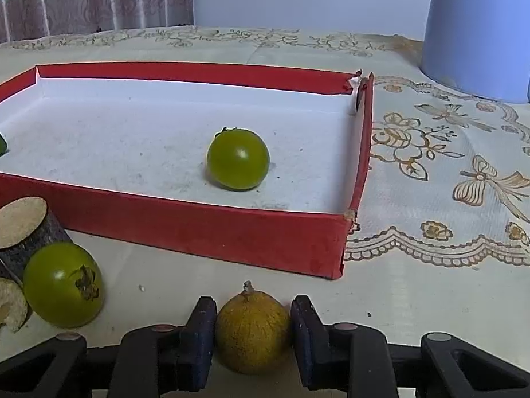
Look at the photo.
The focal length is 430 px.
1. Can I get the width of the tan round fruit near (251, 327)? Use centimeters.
2.5
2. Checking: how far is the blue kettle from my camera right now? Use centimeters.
38.7
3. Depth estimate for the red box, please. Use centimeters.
34.5
